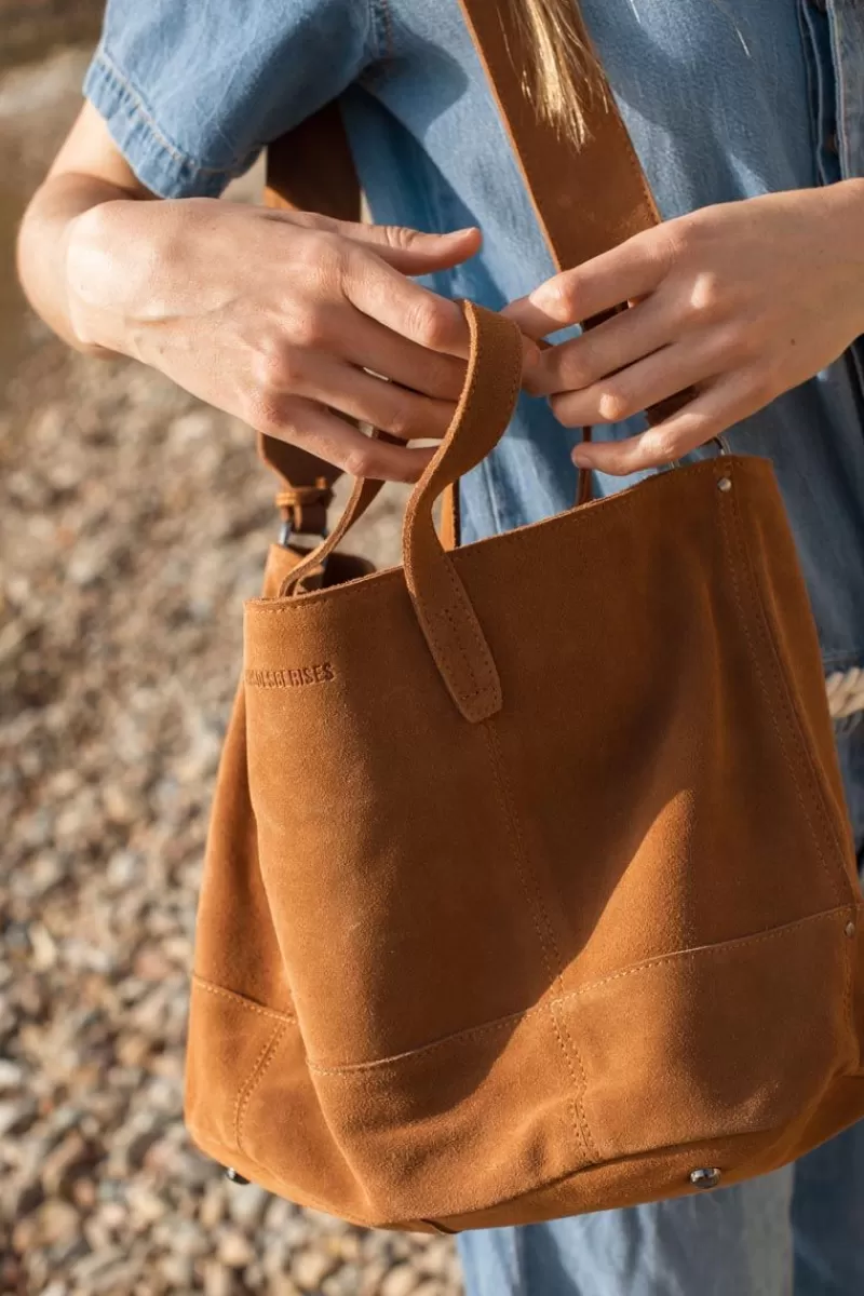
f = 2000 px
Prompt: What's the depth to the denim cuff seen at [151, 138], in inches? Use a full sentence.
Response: The camera is separated from the denim cuff seen at [151, 138] by 35.9 in.

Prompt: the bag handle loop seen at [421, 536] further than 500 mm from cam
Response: yep

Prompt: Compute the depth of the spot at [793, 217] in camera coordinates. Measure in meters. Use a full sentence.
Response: The distance between the lens and the spot at [793, 217] is 0.796 m.

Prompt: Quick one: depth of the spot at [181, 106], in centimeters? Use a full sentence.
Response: From where the picture was taken, the spot at [181, 106] is about 89.0 cm away.

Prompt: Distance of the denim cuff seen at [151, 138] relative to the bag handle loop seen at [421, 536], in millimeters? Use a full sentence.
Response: distance from the bag handle loop seen at [421, 536] to the denim cuff seen at [151, 138] is roughly 253 mm

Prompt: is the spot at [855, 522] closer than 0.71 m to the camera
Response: nope

